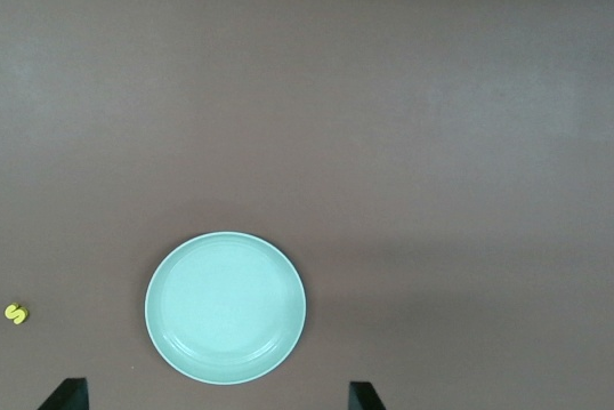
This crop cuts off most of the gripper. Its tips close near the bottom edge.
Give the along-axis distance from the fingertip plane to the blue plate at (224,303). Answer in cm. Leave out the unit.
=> 39.4
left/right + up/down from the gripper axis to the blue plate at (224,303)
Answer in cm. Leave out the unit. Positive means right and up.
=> -2.0, -7.9
